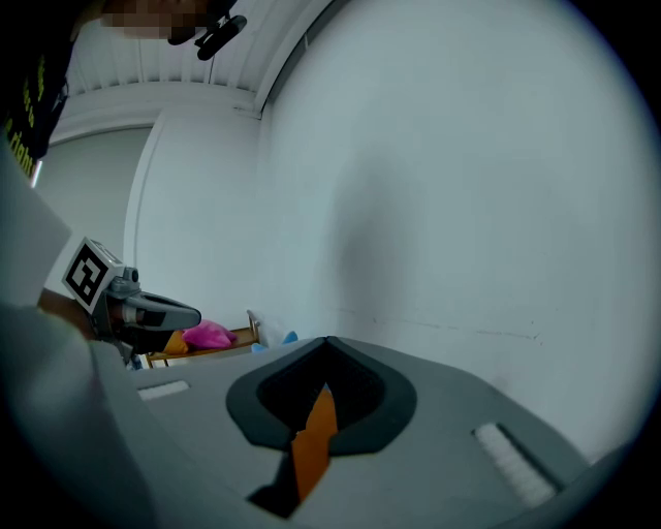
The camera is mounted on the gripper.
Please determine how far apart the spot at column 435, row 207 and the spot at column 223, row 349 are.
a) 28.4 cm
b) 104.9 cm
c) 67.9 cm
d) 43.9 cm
b) 104.9 cm
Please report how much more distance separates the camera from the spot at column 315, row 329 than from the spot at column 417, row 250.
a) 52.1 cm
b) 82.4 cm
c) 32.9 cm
c) 32.9 cm
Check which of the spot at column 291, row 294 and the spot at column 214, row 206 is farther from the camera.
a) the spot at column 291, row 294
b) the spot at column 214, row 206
b) the spot at column 214, row 206
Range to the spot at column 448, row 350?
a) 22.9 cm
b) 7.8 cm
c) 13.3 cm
a) 22.9 cm
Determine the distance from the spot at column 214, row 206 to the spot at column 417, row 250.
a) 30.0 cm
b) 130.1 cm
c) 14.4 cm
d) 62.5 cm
b) 130.1 cm
